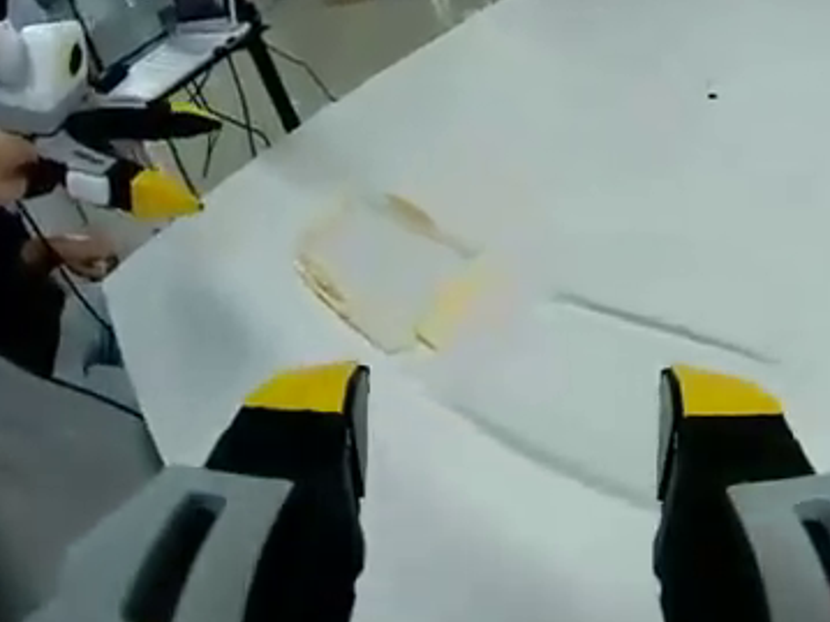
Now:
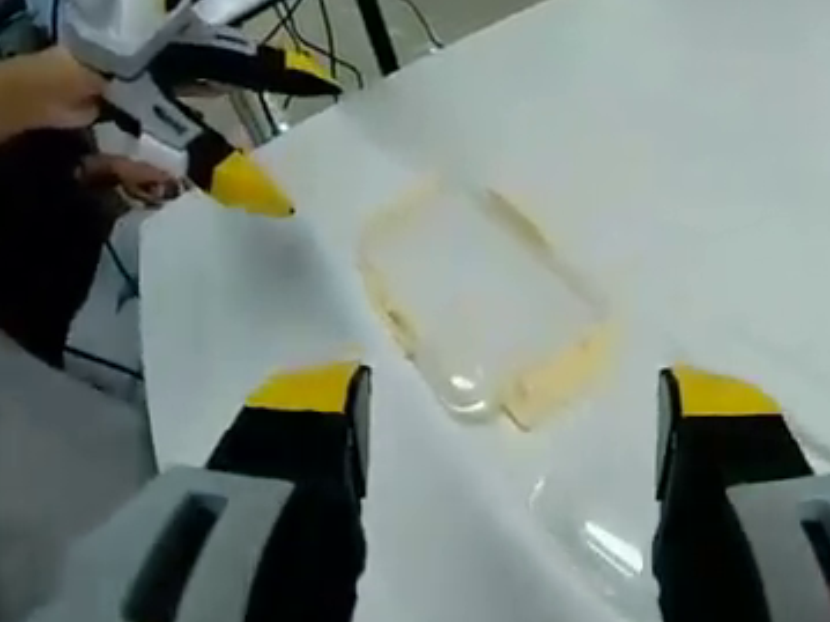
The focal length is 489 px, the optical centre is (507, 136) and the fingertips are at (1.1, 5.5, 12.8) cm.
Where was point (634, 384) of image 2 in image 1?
[528, 323]
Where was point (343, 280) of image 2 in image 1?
[287, 284]
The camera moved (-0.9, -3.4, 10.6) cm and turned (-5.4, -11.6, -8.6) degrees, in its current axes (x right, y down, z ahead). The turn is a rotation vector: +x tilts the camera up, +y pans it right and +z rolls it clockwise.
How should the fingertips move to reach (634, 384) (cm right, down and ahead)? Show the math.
Match in image 1: (528, 323)
Lens distortion: too large to triangulate
Depth ≈ 22.0 cm
Right of the camera ≈ 6.5 cm
Down from the camera ≈ 12.7 cm
From the fingertips = (right, down, depth) - fingertips = (6.5, 12.7, 22.0) - (1.1, 5.5, 12.8) = (5.4, 7.2, 9.2) cm
Between the fingers? no
